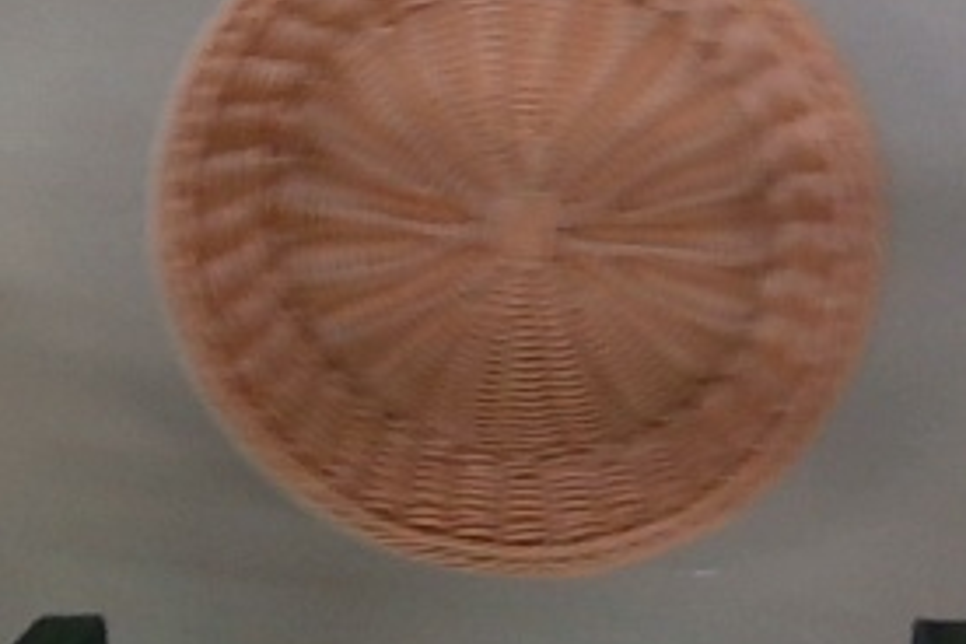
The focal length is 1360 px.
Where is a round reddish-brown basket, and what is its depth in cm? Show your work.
Pixel: (523, 204)
Edge pixels: (159, 222), (880, 222)
Size in the image = 880 − 159 = 721 px
Actual size ≈ 29.3 cm
Distance from the camera = focal length × actual size ÷ size in the image = 1360 × 29.3 ÷ 721 = 55.3 cm
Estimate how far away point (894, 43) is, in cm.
57.8
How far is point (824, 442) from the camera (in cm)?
62.2
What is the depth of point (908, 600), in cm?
63.8
